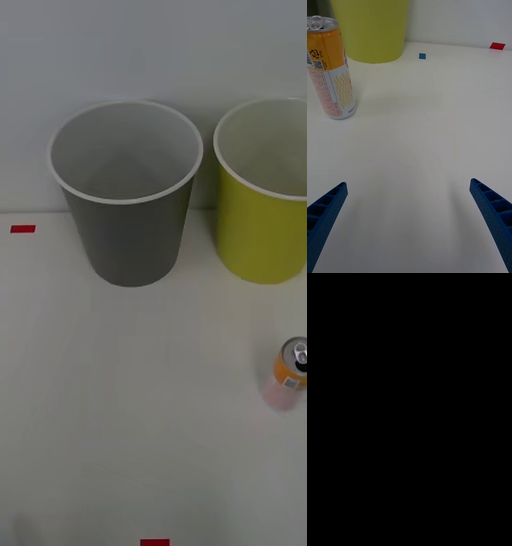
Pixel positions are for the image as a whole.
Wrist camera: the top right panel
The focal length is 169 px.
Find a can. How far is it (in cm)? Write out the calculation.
Location: (330, 71)
Endpoints: (317, 16), (337, 119)
Apparent size = √((337 − 317)² + (119 − 16)²) = 105 px
Real size ≈ 13.8 cm
Distance = focal length × real size ÷ apparent size = 169 × 13.8 ÷ 105 = 22.2 cm
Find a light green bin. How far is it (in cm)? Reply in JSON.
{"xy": [371, 30], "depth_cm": 36.0}
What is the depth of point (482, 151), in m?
0.25
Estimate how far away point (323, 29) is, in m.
0.19
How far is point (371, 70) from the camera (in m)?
0.40
